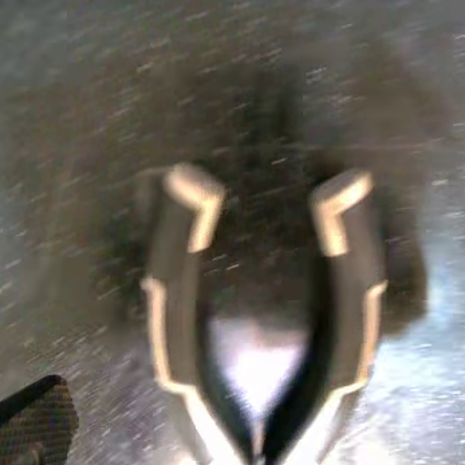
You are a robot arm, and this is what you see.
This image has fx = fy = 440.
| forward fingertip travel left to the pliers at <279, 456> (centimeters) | 0.6 |
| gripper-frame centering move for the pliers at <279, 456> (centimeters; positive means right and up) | [0.1, -2.6] |
